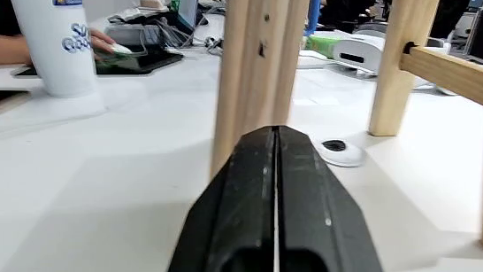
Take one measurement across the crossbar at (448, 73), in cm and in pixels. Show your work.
Physical size ≈ 2.7 cm
Edge pixels: (442, 88), (455, 57)
Size in the image = √((455 − 442)² + (88 − 57)²) = 34 px
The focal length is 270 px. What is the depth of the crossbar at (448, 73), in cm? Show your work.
Depth = focal length × physical size ÷ size in the image = 270 × 2.7 ÷ 34 = 21.4 cm
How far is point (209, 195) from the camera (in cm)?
6.6
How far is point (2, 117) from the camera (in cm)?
32.8
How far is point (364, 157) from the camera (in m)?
0.291
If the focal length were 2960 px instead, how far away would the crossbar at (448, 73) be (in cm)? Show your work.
Depth = focal length × physical size ÷ size in the image = 2960 × 2.7 ÷ 34 = 235.1 cm
